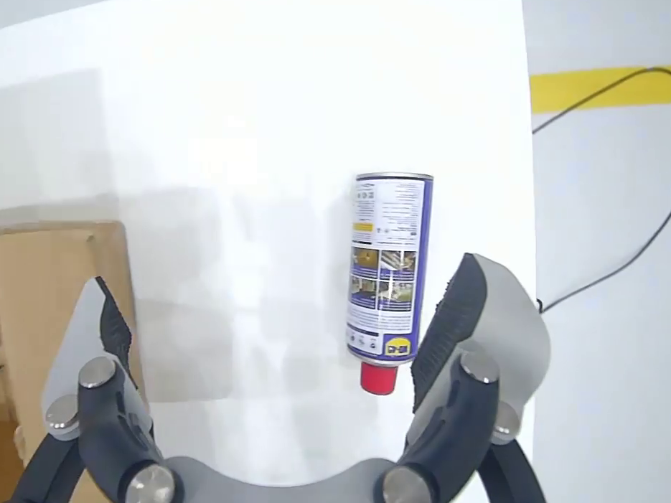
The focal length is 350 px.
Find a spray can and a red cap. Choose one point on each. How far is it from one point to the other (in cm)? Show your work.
Spray can: pixel (390, 232), depth ≈ 27.5 cm
Red cap: pixel (377, 379), depth ≈ 31.2 cm
Gap across the image ≈ 13.0 cm
Depth gap = 31.2 - 27.5 = 3.7 cm
Straight-line distance = √(gap across the image² + depth gap²) = √(13.0² + 3.7²) = 13.5 cm
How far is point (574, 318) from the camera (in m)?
0.872
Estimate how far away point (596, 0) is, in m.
0.787
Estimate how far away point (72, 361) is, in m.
0.090
